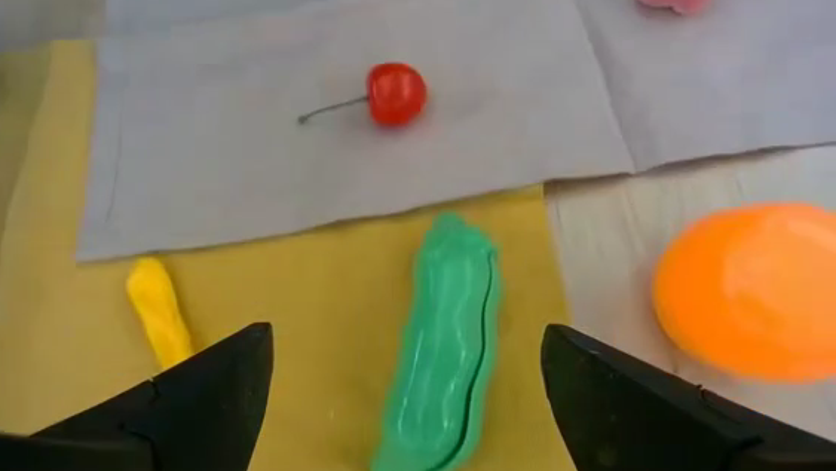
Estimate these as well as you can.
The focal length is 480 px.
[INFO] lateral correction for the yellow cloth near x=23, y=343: Left
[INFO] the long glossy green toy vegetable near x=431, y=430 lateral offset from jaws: Right 9 millimeters
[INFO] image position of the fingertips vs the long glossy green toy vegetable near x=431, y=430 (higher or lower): Higher
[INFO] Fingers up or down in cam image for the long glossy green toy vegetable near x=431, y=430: Down
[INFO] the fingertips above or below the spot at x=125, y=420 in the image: Above
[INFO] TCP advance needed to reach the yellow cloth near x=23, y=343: 70 millimeters
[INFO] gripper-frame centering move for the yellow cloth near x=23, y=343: Left 146 millimeters, down 39 millimeters
